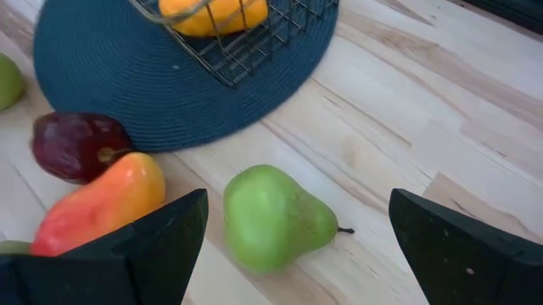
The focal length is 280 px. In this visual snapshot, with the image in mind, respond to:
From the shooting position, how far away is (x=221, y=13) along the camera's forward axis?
0.864 ft

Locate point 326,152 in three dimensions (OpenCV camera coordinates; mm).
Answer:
(46, -3, 251)

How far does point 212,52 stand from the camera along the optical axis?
0.304 metres

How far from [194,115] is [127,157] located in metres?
0.081

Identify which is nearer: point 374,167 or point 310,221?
point 310,221

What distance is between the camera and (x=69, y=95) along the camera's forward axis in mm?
308

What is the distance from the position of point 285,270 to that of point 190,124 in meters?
0.163

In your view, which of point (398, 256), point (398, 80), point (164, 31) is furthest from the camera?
point (164, 31)

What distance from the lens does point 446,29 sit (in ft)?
0.919

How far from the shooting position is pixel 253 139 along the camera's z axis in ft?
0.865

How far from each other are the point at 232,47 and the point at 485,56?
253 mm

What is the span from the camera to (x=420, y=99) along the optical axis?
25.7cm

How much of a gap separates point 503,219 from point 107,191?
12.02 inches

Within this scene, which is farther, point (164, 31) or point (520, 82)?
point (164, 31)

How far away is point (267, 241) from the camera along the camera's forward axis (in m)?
0.172

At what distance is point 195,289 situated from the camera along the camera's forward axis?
224mm

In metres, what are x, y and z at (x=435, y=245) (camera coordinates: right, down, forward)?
(0.046, 0.026, 0.080)
